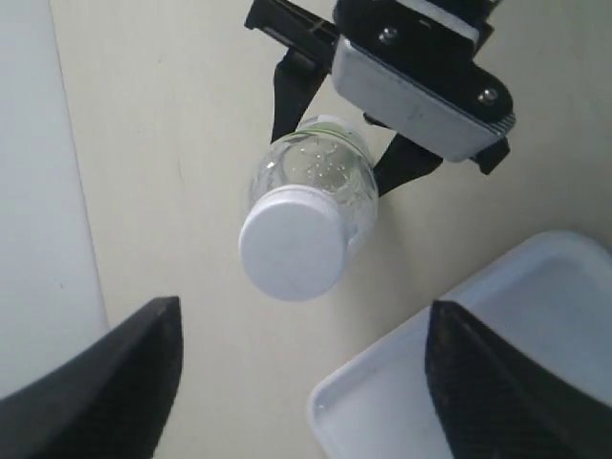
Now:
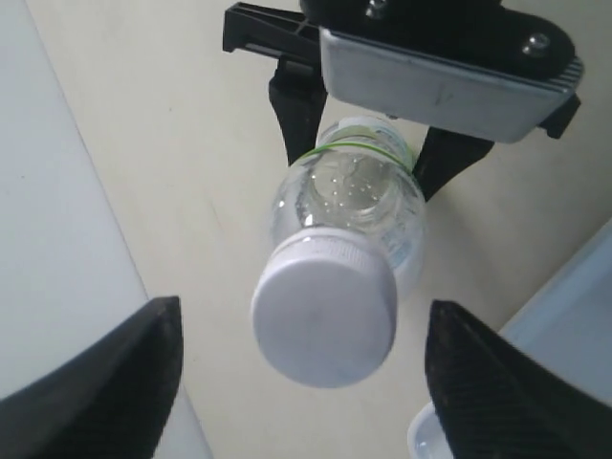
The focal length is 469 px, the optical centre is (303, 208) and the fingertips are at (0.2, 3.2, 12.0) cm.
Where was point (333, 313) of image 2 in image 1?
[304, 244]
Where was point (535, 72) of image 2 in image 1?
[482, 115]
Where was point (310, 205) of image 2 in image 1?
[294, 171]
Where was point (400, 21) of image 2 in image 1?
[400, 50]
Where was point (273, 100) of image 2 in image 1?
[276, 80]
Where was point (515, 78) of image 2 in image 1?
[468, 115]
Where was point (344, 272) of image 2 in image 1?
[320, 217]
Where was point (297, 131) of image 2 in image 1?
[288, 113]
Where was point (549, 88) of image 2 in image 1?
[489, 129]
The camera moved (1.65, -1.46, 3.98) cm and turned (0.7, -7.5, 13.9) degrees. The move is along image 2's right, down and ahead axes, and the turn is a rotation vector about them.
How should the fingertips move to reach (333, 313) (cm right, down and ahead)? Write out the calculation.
Same point in image 1: (304, 244)
Lens distortion: small
Without the rotation = (304, 244) rotated by (-0.7, 7.5, -13.9) degrees = (375, 241)
Parallax in y = 241 − 313 = -72 px
Pixels from centre = 241 − 208 = 33 px
Depth = (focal length × move down − pixels from centre × move ahead) ÷ parallax = (469 × (-1.46) − 33 × 3.98) ÷ (-72) = (-684.74 − 131.34) ÷ (-72) = -816.08 ÷ (-72) = 11.3 cm
Right of the camera = (x − centre x) × depth ÷ focal length = (333 − 303) × 11.3 ÷ 469 = 0.7 cm
Down from the camera = (y − centre y) × depth ÷ focal length = (313 − 208) × 11.3 ÷ 469 = 2.5 cm
Offset = (right, down, depth) − fingertips = (0.7, 2.5, 11.3) − (0.2, 3.2, 12.0) = (0.5, -0.7, -0.7) cm
Would closing now pinch that exact spot? yes
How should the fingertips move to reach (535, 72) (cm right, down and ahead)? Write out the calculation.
Same point in image 1: (482, 115)
Lens distortion: small
Without the rotation = (482, 115) rotated by (-0.7, 7.5, -13.9) degrees = (526, 66)
Parallax in x = 526 − 535 = -9 px, too small to triangulate
Estimated depth ≈ 11.6 cm
Right of the camera ≈ 5.6 cm
Down from the camera ≈ -3.3 cm
Offset = (right, down, depth) − fingertips = (5.6, -3.3, 11.6) − (0.2, 3.2, 12.0) = (5.4, -6.5, -0.4) cm
Would closing now pinch that exact spot? no
